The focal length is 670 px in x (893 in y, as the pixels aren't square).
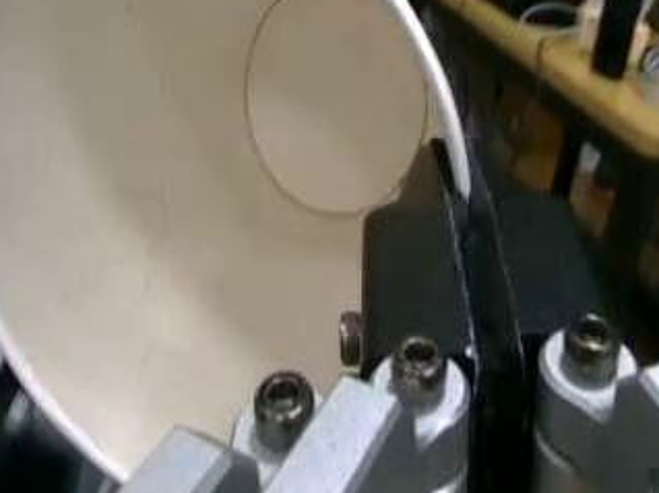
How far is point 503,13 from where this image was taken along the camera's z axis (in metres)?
1.541

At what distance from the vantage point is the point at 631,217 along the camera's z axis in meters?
1.127

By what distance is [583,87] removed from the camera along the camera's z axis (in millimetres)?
1218

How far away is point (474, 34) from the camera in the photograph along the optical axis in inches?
60.82
